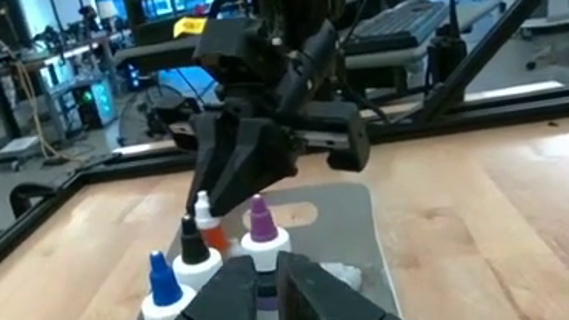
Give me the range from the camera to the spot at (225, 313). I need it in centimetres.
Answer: Close to 7.4cm.
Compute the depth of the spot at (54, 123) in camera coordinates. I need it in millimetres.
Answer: The camera is 4317mm from the spot at (54, 123).
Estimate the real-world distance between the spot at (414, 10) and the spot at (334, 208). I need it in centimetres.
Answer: Looks like 87.4cm.
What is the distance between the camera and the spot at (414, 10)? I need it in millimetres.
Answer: 1139mm, roughly.
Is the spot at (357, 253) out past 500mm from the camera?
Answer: no
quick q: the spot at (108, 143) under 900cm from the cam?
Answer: yes
